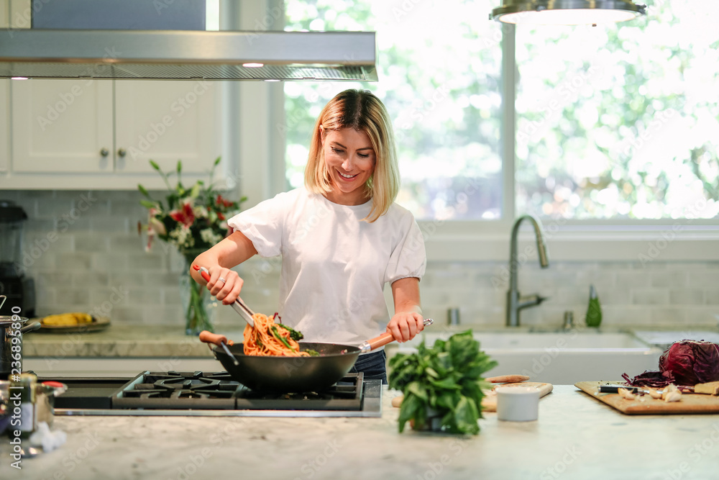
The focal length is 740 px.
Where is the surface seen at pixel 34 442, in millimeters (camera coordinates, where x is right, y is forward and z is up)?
(-622, 1411, -386)

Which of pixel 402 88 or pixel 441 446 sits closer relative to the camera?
pixel 441 446

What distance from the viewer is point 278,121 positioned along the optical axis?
139 inches

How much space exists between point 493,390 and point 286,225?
810 mm

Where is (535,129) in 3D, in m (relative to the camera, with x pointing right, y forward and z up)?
(0.84, 3.52, 0.52)

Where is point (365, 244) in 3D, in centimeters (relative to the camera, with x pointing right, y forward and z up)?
(2, 225, -1)

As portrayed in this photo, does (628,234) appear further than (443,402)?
Yes

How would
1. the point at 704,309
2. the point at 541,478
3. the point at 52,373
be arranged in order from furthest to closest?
the point at 704,309
the point at 52,373
the point at 541,478

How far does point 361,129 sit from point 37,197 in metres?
2.01

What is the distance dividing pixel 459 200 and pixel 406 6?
0.95m

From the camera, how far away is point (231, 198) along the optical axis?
11.1 ft

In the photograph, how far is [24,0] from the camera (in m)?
2.77

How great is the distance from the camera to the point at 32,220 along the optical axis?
3488 millimetres

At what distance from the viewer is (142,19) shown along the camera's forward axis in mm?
1802

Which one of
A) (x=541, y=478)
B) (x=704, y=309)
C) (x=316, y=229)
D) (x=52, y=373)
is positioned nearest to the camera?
(x=541, y=478)

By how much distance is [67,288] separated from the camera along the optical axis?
11.5ft

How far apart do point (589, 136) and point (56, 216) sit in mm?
2556

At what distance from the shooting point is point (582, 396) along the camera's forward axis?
1855 millimetres

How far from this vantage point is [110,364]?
9.73ft

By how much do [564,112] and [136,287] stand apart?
219cm

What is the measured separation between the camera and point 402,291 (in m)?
2.20

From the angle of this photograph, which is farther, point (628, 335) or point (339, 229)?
point (628, 335)

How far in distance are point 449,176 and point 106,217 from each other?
1632mm
